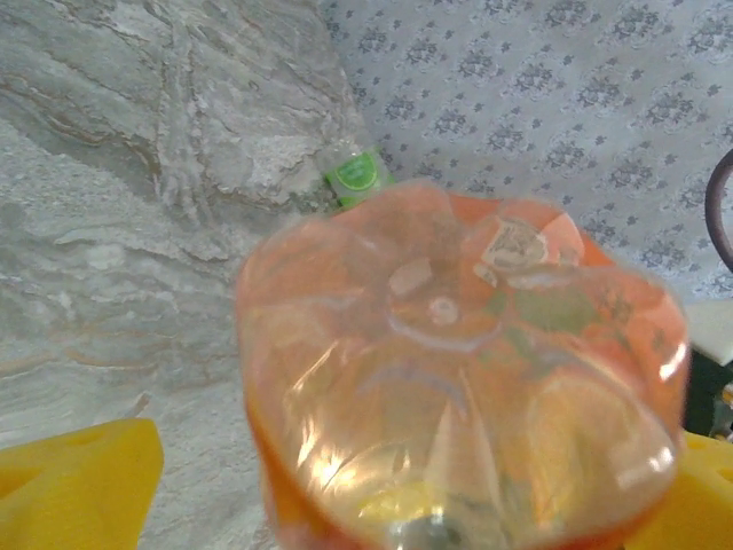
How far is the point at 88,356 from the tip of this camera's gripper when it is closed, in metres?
0.213

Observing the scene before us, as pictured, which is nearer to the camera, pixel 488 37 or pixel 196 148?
pixel 196 148

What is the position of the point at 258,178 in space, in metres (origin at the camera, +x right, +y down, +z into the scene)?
(-0.104, -0.089, 0.409)

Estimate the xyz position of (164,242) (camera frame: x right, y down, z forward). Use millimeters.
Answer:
(-141, -23, 303)

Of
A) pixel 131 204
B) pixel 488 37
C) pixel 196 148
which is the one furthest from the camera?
pixel 488 37

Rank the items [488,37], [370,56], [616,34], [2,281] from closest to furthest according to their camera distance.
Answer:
[2,281] → [616,34] → [488,37] → [370,56]

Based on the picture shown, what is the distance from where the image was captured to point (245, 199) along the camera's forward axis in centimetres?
38.5

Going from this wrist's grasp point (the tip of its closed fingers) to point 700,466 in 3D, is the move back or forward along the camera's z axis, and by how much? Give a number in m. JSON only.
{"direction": "back", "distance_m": 0.024}

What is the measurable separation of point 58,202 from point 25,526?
24.6cm

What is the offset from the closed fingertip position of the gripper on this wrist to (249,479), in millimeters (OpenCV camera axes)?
(-83, 101, 205)

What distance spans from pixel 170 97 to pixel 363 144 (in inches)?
12.31

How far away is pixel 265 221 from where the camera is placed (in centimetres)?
39.8

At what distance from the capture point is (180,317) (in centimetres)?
29.5

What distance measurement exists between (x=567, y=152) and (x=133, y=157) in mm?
541

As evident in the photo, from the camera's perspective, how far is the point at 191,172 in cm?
34.5

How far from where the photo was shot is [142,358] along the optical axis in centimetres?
26.4

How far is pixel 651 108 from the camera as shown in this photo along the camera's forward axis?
564mm

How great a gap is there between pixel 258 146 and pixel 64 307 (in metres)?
0.241

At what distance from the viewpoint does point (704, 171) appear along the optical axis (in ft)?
1.815

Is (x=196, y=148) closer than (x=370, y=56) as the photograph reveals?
Yes

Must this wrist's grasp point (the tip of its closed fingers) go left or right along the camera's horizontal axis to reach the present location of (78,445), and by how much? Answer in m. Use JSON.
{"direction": "left", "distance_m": 0.052}

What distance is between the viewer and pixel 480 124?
660 millimetres

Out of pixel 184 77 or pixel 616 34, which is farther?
pixel 616 34

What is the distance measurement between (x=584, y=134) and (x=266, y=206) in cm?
44.9

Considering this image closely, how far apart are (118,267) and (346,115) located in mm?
416

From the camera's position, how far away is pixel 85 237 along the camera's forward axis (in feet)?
0.851

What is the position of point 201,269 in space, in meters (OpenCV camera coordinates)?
(-0.123, -0.004, 0.322)
